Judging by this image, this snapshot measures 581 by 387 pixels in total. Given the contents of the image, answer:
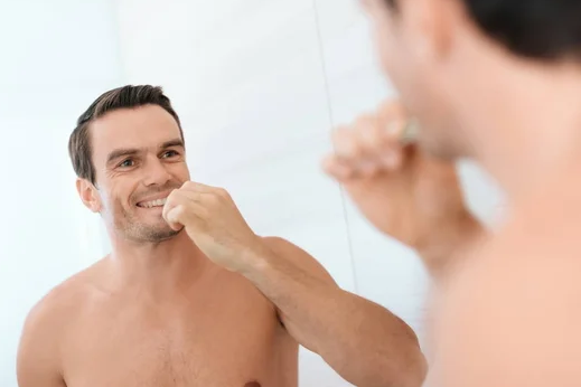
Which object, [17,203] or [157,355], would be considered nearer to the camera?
[157,355]

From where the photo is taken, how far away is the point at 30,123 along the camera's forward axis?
2034 millimetres

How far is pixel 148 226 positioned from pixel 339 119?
414 mm

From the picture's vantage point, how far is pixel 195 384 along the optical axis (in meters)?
1.28

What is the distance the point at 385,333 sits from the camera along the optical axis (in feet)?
3.48

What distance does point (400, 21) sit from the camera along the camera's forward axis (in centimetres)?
45

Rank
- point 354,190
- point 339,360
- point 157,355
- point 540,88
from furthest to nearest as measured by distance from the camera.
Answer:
point 157,355
point 339,360
point 354,190
point 540,88

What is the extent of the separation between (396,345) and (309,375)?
524mm

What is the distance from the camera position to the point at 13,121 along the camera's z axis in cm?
201

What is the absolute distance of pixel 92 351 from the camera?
1361mm

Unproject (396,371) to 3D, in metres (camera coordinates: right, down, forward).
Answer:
(0.16, 0.27, 1.05)

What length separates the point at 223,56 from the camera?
1.75 m

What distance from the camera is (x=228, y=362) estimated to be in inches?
50.5

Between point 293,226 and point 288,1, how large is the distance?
475mm

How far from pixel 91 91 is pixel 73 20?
0.74 feet

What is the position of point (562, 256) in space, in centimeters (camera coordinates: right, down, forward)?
(13, 3, 33)

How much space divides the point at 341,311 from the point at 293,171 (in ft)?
1.66

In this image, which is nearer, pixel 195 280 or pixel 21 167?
pixel 195 280

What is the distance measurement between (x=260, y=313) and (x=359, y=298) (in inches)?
11.1

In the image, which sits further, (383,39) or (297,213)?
(297,213)

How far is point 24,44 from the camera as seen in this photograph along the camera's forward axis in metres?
2.05

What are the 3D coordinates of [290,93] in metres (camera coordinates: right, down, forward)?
(0.00, -0.21, 1.47)

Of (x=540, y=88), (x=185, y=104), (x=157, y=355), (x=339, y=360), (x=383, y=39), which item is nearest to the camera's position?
(x=540, y=88)
